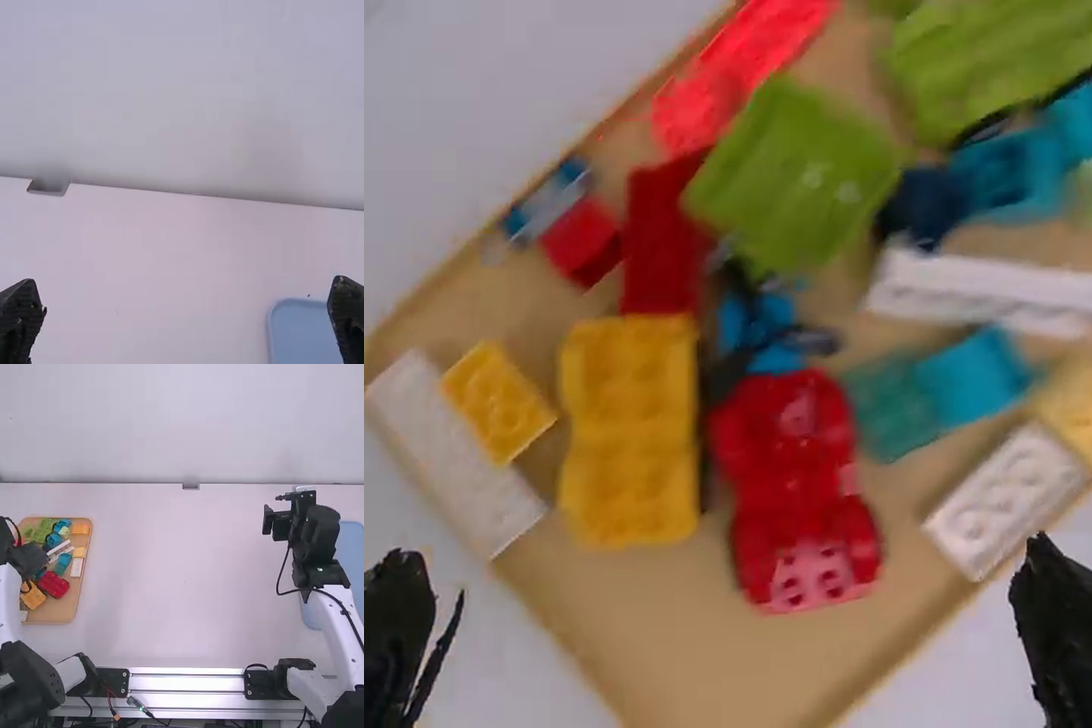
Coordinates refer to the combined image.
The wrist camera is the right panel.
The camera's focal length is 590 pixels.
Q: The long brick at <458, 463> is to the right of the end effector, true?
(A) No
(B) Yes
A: (A)
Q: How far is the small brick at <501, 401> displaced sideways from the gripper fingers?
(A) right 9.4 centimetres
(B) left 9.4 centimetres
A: (B)
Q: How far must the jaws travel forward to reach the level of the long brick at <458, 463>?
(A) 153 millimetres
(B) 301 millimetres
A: (A)
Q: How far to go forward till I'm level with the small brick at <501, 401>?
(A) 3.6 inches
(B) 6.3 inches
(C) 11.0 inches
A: (B)
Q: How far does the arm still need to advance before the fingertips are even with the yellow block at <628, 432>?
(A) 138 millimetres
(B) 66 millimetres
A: (A)
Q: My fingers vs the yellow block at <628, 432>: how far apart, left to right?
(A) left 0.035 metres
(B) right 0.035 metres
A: (A)
